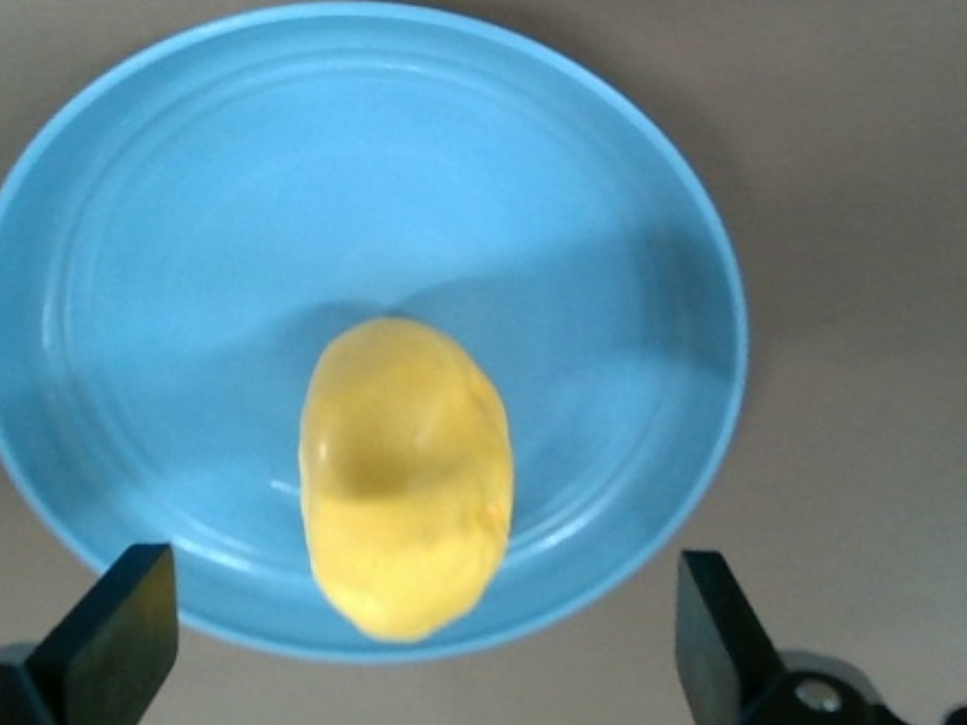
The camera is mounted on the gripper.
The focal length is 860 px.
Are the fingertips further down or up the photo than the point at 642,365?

Down.

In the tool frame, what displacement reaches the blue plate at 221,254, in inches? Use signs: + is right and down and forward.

-2.3, -2.1, 2.7

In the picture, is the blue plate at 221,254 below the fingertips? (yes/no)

No.

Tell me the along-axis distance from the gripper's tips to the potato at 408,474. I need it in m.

0.034

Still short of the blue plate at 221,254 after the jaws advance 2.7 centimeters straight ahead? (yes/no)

Yes.

